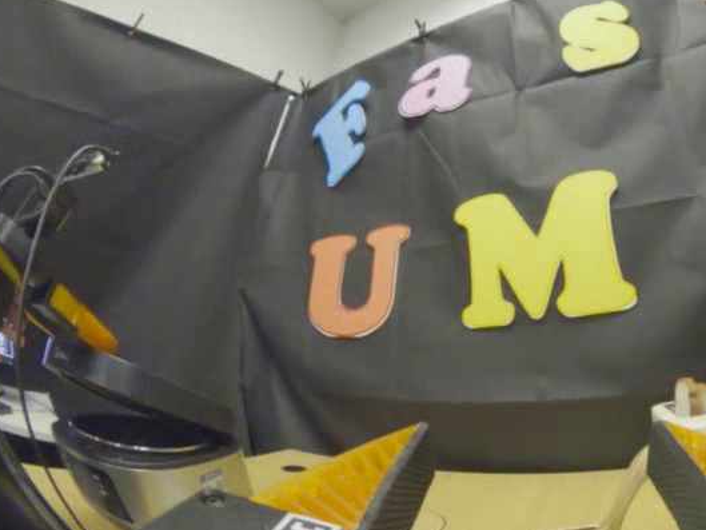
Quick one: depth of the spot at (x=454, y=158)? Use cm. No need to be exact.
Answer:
about 100cm
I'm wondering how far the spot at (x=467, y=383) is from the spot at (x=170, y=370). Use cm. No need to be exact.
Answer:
about 89cm
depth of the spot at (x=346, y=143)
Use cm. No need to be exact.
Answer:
about 134cm
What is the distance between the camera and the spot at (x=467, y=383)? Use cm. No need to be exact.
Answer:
about 82cm
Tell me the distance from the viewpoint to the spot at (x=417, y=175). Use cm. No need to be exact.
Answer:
about 108cm
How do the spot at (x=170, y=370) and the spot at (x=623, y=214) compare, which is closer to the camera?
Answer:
the spot at (x=623, y=214)
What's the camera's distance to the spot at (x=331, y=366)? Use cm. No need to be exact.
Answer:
about 109cm
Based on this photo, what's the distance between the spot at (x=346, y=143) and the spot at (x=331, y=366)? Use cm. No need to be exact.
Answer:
about 75cm
